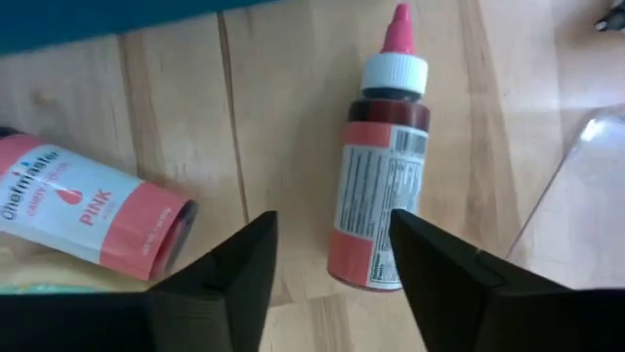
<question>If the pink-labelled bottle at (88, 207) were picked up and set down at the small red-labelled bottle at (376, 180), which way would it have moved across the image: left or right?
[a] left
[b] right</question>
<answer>b</answer>
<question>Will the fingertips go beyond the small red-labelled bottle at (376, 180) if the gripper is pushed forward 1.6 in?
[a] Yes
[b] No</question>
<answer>a</answer>
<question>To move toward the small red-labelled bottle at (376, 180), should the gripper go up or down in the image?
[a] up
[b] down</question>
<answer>a</answer>
